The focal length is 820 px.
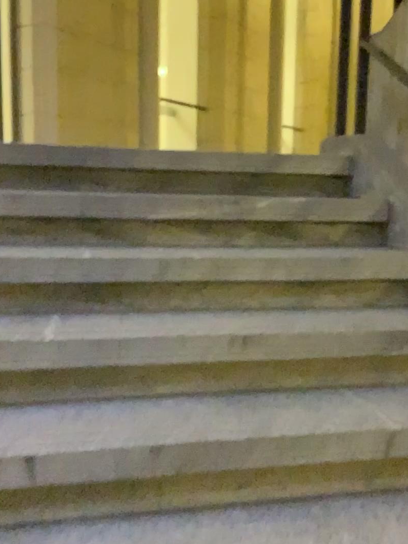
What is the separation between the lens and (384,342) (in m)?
2.02

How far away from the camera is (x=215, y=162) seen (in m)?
3.17

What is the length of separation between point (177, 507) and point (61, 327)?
1.69 feet

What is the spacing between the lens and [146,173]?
9.68 feet

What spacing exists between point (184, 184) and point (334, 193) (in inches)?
21.0

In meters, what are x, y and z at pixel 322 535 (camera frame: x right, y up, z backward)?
(0.22, -0.50, -1.52)

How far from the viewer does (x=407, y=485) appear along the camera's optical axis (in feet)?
5.82

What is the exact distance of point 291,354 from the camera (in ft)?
6.46

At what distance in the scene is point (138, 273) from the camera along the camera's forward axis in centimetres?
220

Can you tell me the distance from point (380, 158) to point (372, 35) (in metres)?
0.58

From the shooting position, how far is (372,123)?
336cm

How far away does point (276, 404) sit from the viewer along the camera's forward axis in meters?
1.87

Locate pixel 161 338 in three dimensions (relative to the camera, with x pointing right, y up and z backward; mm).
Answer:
(-98, -155, -1911)

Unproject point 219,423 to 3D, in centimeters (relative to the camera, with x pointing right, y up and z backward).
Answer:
(3, -33, -177)

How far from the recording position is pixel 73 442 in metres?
1.65
